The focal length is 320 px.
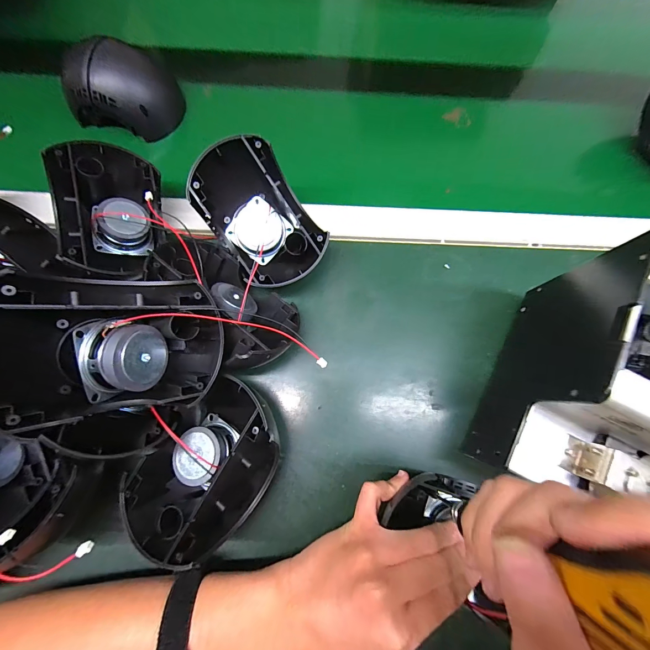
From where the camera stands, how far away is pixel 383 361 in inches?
12.89

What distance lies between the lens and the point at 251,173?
309 millimetres

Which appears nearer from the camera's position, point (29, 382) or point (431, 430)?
point (29, 382)

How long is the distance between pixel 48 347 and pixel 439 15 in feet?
2.757

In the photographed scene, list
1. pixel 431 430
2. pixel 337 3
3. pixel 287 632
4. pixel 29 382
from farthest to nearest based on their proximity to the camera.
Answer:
pixel 337 3, pixel 431 430, pixel 287 632, pixel 29 382

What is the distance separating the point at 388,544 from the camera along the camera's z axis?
0.214 meters

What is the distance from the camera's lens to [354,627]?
19.0 cm

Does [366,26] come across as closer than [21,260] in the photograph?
No

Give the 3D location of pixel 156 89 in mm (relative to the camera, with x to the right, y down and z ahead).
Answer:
(-196, -274, 372)

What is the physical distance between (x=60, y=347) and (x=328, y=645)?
0.251 meters

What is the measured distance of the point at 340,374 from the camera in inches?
12.73

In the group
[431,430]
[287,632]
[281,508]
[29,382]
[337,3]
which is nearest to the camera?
[29,382]

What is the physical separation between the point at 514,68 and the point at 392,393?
73.1cm

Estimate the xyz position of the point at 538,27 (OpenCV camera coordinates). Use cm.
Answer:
(39.0, -54.2, 58.4)

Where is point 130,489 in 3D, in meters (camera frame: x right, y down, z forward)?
(-0.148, 0.125, 0.244)

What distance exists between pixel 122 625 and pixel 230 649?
12.4 centimetres

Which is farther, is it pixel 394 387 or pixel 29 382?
pixel 394 387

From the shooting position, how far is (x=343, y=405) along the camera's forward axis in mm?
316

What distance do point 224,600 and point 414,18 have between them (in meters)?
0.920

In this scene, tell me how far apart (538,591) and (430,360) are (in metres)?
0.227

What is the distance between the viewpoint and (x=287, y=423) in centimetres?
30.4

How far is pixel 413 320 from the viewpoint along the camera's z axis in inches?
13.26

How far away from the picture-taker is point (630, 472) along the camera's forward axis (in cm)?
20.7
